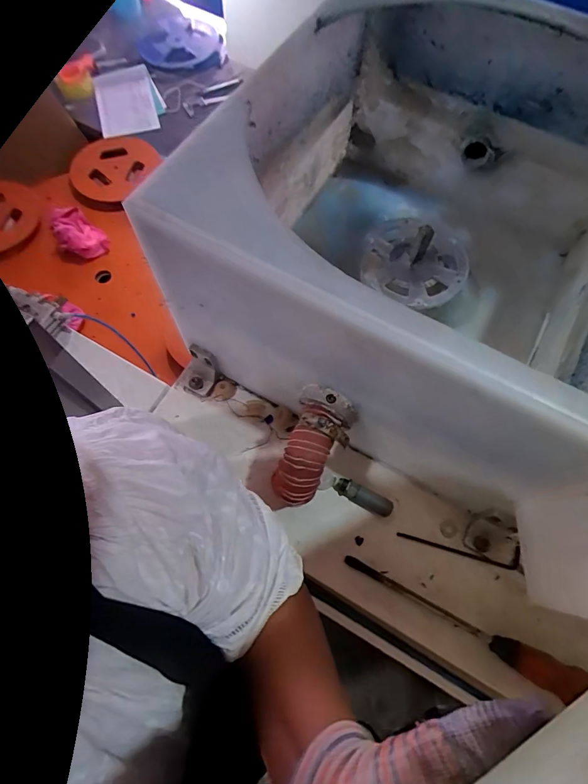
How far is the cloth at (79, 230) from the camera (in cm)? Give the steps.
Endpoints: (53, 210), (102, 256)
Physical size ≈ 20.9 cm
Apparent size = √((102 - 53)² + (256 - 210)²) = 67 px
Focal length ≈ 410 px
Distance from the camera = focal length · physical size / apparent size = 410 · 20.9 / 67 = 127.9 cm
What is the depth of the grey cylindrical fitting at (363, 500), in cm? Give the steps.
Endpoints: (334, 482), (391, 513)
Physical size ≈ 7.9 cm
Apparent size = √((391 - 334)² + (513 - 482)²) = 65 px
Distance from the camera = focal length · physical size / apparent size = 410 · 7.9 / 65 = 49.8 cm
